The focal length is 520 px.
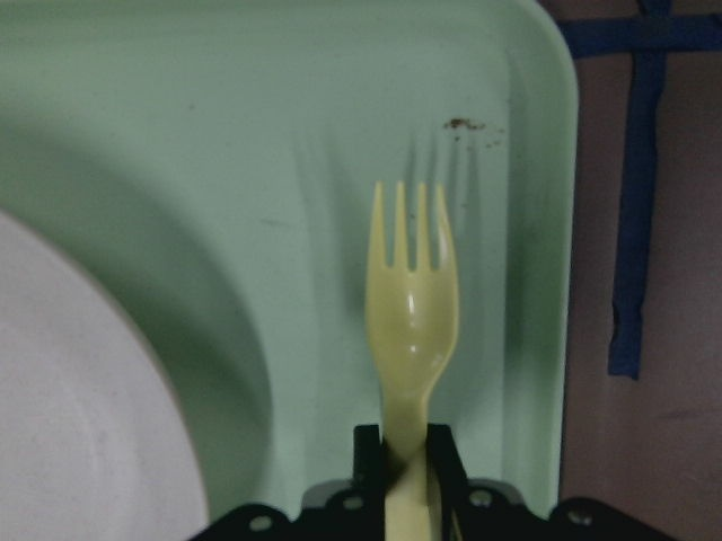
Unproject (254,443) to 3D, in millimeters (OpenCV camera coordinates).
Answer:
(-35, 55, 168)

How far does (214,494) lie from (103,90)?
0.423 feet

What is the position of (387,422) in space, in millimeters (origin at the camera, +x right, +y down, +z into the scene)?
(7, 42, 145)

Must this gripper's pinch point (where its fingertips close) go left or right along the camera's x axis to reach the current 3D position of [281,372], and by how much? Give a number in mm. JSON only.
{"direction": "left", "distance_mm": 37}

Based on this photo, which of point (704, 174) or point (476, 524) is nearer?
point (476, 524)

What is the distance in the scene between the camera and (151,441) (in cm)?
16.1

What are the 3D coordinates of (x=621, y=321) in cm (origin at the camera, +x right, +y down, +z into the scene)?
(8.1, 1.6, 16.4)

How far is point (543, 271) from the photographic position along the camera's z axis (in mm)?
154

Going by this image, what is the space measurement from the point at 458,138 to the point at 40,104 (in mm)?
116

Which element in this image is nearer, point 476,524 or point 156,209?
point 476,524

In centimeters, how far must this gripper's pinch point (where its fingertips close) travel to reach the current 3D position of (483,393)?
3.3

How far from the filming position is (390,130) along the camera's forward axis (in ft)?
0.484

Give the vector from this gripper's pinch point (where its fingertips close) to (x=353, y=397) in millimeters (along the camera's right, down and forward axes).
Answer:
(-15, -18, 5)

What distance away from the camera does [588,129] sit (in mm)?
150

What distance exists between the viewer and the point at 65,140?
0.146 metres

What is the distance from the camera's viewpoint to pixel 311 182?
0.494 ft

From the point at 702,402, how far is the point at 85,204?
0.201m

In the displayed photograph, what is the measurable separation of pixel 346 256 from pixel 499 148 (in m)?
0.054

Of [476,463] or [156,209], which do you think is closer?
[156,209]

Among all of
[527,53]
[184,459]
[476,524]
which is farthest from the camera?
[184,459]

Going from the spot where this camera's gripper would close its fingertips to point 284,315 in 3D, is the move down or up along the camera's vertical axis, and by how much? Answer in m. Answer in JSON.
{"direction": "up", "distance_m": 0.045}

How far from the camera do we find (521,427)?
0.547ft

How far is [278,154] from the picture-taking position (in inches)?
5.85

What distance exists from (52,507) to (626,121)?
0.214 meters

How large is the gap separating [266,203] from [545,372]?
0.098 meters

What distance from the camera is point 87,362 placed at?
15.4cm

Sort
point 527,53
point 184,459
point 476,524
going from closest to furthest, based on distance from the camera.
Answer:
point 476,524 → point 527,53 → point 184,459
